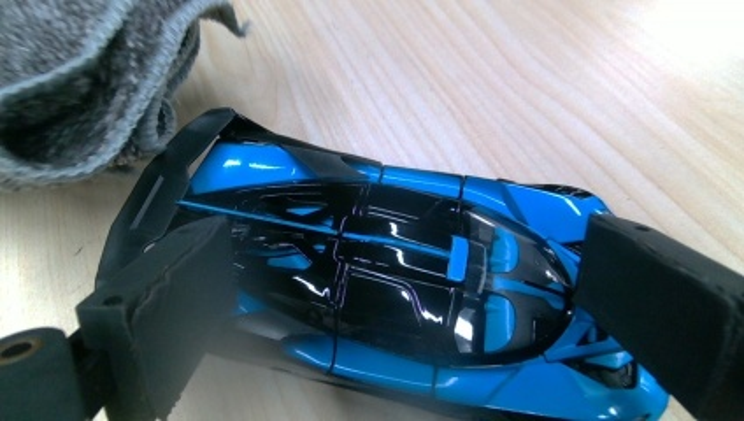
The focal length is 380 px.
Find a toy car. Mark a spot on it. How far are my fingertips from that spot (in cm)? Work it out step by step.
Where the fingertips would meet: at (401, 232), depth ≈ 11.2 cm
Toy car: at (406, 267), depth ≈ 9.0 cm
Forward = object depth - fingertip depth = 9.0 - 11.2 = -2.2 cm
Right of the fingertips ≈ -0.1 cm
Down from the fingertips ≈ 0.7 cm
Straight-line distance = √(forward² + right² + down²) = √((-2.2)² + (-0.1)² + 0.7²) = 2.3 cm
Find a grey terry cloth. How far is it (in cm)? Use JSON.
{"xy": [107, 69], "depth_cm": 10.6}
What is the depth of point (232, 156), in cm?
11.1
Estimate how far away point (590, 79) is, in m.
0.164
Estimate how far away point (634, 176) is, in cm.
14.0
